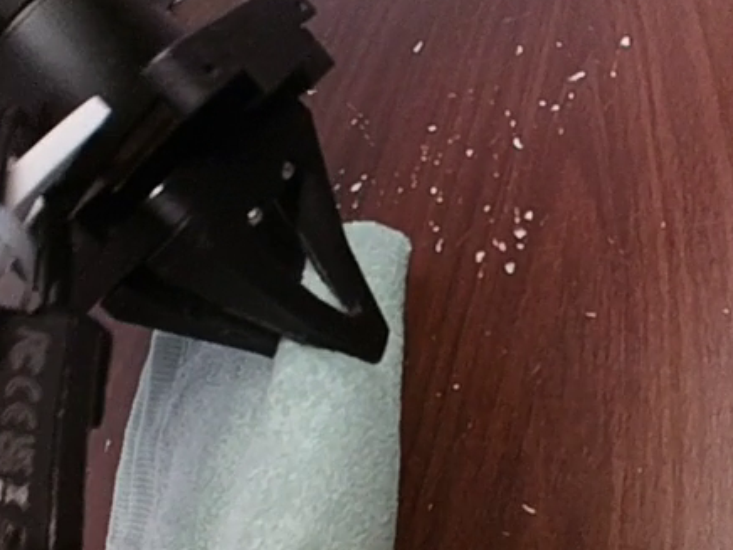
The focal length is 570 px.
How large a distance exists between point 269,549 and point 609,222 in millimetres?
151

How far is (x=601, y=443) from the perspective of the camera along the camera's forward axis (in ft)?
0.483

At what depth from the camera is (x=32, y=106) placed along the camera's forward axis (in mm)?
112

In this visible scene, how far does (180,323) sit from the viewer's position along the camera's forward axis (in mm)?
152

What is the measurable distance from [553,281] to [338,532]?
0.109 metres

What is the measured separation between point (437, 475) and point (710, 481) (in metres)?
0.082

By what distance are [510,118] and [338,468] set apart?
0.169 meters

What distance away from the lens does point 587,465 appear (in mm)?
146

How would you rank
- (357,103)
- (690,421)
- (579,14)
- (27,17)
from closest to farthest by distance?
(27,17)
(690,421)
(579,14)
(357,103)

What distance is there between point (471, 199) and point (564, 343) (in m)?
0.076

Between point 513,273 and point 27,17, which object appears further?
point 513,273

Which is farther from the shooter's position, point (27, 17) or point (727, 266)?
point (727, 266)

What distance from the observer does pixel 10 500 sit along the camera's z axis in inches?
2.95

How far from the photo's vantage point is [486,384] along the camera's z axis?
0.574 feet

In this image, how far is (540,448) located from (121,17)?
0.527 ft

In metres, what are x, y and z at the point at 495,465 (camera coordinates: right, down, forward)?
(0.038, 0.057, 0.159)

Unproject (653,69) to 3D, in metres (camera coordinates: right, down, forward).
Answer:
(0.122, -0.092, 0.213)

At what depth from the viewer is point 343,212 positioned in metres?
0.252

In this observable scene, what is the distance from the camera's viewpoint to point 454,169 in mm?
235

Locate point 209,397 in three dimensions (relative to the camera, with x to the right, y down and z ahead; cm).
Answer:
(-5.8, 4.4, 20.0)

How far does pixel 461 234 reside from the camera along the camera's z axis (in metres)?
0.213

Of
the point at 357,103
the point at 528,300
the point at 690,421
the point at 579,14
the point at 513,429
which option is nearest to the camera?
the point at 690,421

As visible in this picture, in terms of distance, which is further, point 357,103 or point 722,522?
point 357,103
